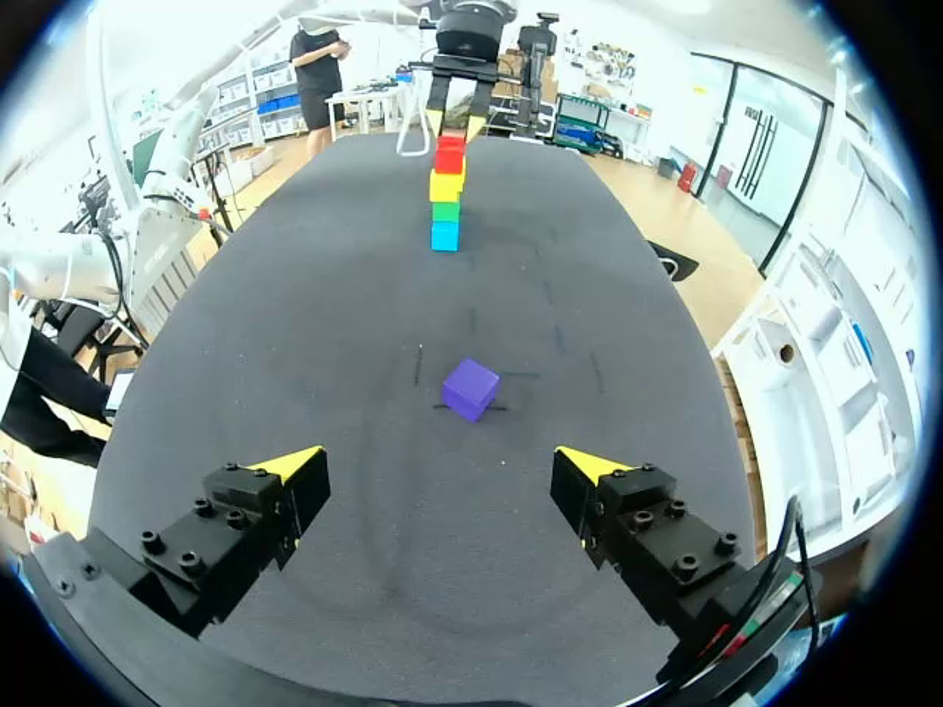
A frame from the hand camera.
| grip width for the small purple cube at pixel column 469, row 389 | 1.3 inches. |
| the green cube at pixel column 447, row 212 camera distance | 13.0 inches. |
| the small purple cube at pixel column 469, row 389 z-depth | 8.3 inches. |
